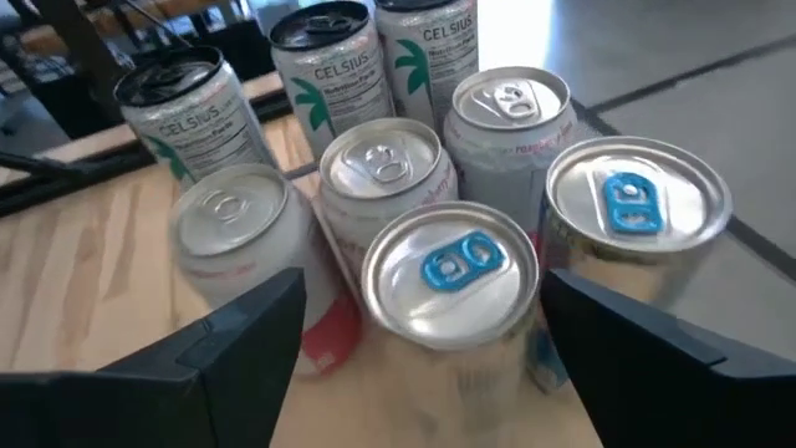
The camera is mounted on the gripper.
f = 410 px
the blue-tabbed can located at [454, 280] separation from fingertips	1.5 centimeters
